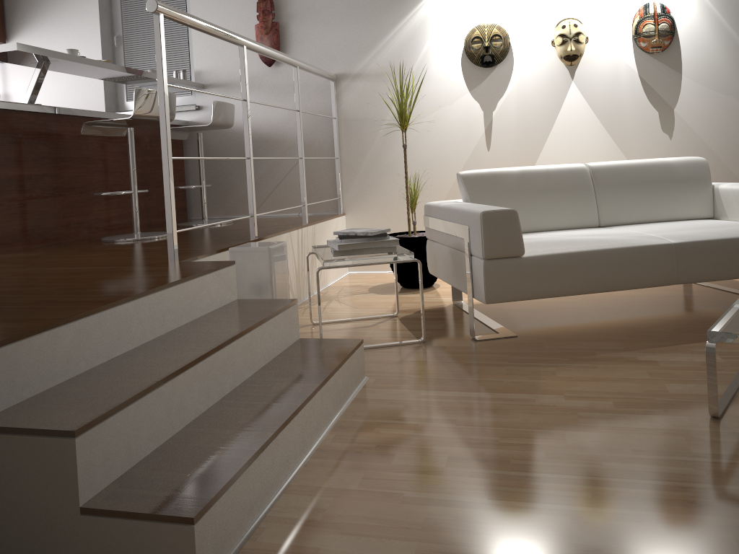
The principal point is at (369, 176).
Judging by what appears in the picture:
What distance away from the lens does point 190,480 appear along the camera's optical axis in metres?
1.32

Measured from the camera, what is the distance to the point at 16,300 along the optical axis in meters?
1.87

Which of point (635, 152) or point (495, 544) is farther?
point (635, 152)

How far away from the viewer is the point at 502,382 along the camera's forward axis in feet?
7.29

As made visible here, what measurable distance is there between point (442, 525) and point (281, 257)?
153 cm

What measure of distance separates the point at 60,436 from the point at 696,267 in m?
2.56

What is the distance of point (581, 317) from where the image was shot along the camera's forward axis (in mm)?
3062

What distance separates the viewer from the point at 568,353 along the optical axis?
251 centimetres

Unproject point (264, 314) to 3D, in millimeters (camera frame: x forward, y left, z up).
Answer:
(2172, 361, -475)

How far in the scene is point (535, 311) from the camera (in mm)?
3232

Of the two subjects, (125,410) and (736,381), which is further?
(736,381)

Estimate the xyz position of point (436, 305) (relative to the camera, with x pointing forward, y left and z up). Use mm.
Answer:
(3496, -369, -717)

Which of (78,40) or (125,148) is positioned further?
(78,40)

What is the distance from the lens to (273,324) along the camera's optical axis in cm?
218

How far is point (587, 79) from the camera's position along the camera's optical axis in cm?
429

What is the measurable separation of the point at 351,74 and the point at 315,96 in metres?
0.33

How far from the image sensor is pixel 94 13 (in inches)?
207

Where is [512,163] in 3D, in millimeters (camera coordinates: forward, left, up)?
(4427, -998, 88)

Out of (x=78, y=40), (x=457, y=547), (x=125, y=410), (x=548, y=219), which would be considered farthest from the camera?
(x=78, y=40)

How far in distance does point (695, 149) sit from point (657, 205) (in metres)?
0.96

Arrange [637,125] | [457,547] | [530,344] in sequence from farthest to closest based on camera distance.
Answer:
[637,125] → [530,344] → [457,547]

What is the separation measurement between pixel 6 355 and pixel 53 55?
248cm

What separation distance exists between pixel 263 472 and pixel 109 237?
8.24ft
